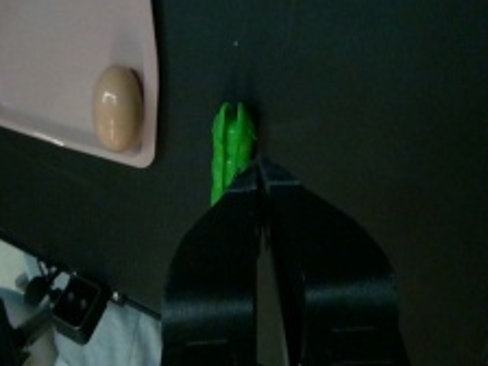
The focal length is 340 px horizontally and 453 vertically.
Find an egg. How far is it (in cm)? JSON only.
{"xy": [118, 94], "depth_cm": 29.9}
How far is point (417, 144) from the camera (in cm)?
25.6
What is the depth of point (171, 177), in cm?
34.8
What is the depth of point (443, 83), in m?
0.24
